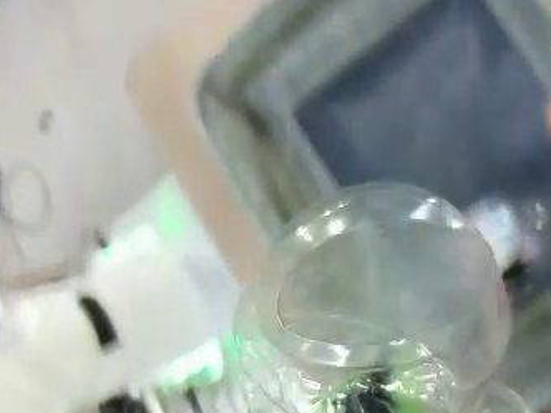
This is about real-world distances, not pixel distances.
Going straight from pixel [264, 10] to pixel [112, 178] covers 149.2cm.
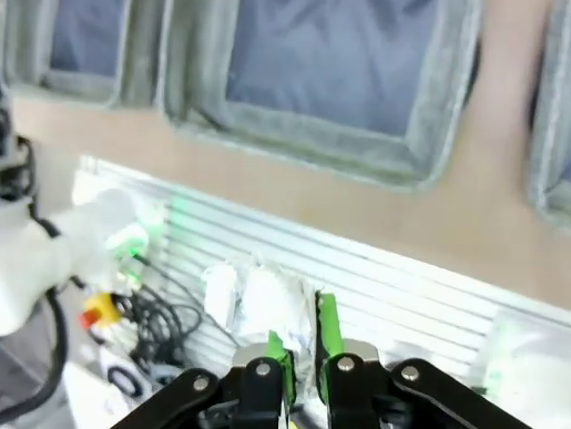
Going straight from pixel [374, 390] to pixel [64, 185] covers 223.4cm.
